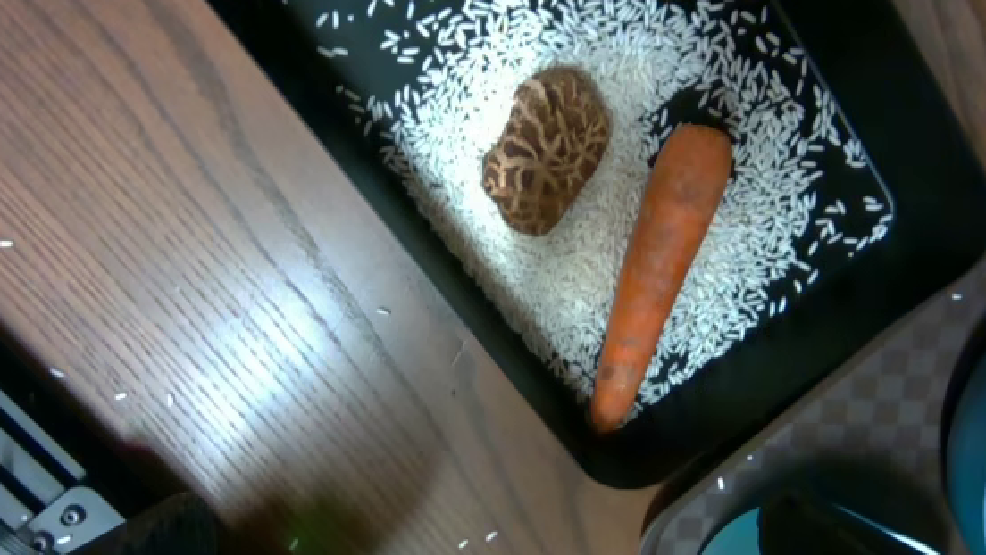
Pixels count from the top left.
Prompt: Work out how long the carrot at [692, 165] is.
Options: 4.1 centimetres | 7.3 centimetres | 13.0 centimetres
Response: 13.0 centimetres

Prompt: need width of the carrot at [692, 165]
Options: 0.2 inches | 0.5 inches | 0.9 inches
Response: 0.9 inches

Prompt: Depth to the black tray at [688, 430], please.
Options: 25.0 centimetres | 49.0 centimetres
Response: 25.0 centimetres

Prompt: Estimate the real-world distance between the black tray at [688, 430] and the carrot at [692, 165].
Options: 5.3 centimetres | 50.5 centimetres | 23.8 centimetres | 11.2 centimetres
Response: 11.2 centimetres

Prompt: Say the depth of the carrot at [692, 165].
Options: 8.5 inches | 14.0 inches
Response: 8.5 inches

